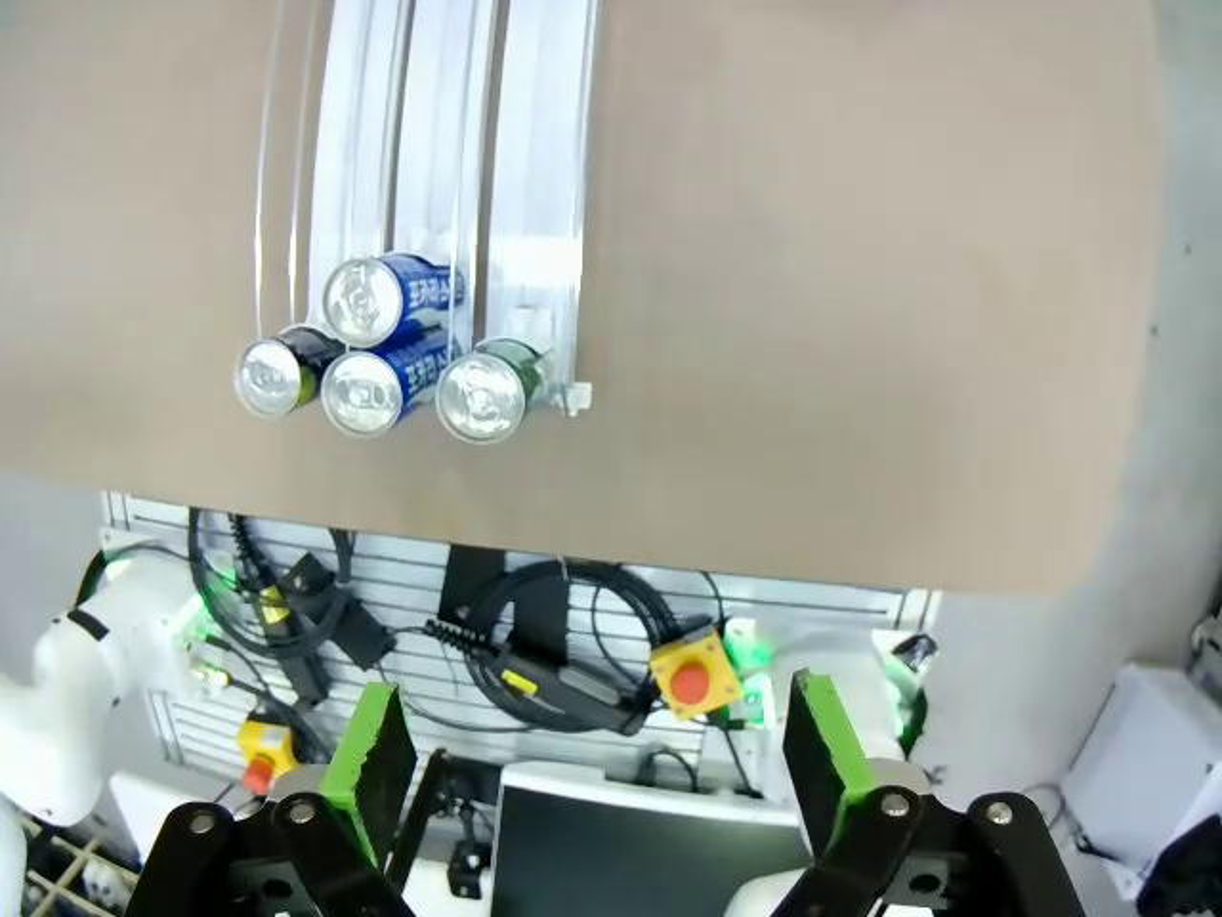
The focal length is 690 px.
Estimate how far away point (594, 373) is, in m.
0.513
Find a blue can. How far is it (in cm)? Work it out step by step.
Location: (371, 386)
Opposite edges: (380, 348), (398, 421)
Apparent size = √((398 - 380)² + (421 - 348)²) = 75 px
True size ≈ 4.3 cm
Distance from the camera = focal length · true size / apparent size = 690 · 4.3 / 75 = 39.6 cm
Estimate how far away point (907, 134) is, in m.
0.439
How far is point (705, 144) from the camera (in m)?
0.455
